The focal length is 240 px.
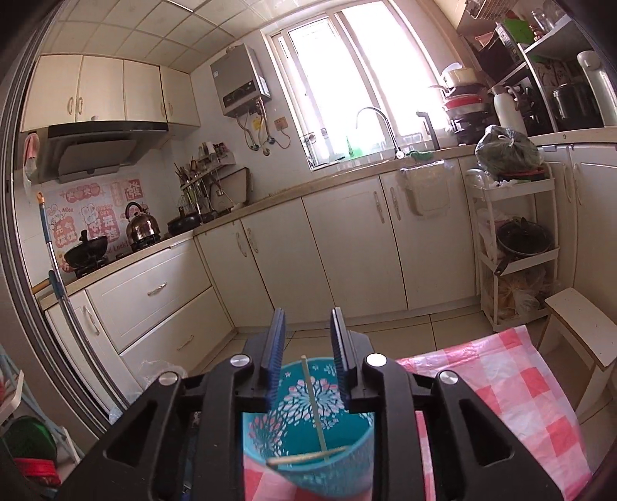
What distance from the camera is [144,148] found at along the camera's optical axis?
4.272 feet

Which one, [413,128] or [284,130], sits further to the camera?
[284,130]

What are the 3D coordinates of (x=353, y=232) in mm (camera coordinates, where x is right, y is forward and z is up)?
(208, 1085, 115)

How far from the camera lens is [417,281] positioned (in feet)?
3.489

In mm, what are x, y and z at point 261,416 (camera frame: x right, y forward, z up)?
(-50, 208, -169)

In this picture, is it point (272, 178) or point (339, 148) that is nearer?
point (339, 148)

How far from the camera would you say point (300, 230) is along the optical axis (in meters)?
1.162

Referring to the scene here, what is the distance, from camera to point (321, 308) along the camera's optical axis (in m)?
1.282

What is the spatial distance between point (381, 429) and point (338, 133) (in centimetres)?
172.3

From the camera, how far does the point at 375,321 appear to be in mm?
1215

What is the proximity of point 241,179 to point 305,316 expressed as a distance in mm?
1113

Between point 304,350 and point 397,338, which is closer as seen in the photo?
point 397,338

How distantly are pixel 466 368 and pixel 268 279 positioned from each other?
3.712 ft

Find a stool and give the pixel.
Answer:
(579, 324)

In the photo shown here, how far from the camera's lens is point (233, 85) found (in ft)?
4.413

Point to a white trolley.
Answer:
(513, 247)

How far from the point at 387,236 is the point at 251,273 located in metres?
0.776

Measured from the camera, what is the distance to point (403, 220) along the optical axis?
988 mm

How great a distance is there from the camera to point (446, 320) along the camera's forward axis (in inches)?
39.89
